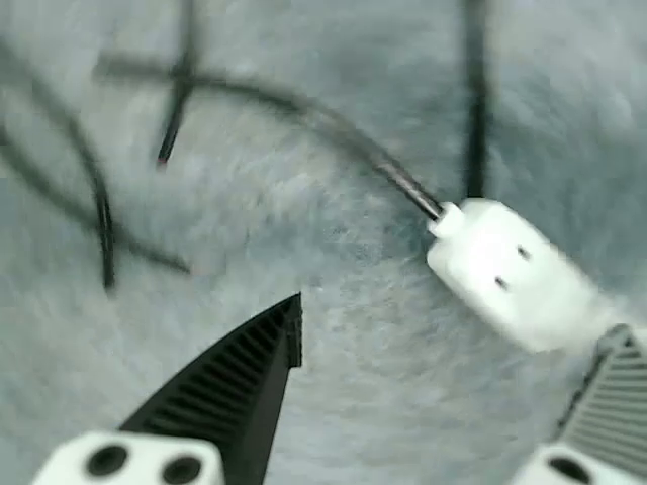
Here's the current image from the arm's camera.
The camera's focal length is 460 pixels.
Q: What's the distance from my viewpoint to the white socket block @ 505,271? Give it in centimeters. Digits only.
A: 14.4
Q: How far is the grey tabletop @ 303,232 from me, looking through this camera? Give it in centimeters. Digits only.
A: 16.3
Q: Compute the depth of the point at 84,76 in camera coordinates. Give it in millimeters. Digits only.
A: 146
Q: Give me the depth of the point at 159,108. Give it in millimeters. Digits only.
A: 149
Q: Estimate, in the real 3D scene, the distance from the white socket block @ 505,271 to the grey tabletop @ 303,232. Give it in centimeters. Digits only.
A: 6.8
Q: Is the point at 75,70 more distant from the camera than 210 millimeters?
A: No.
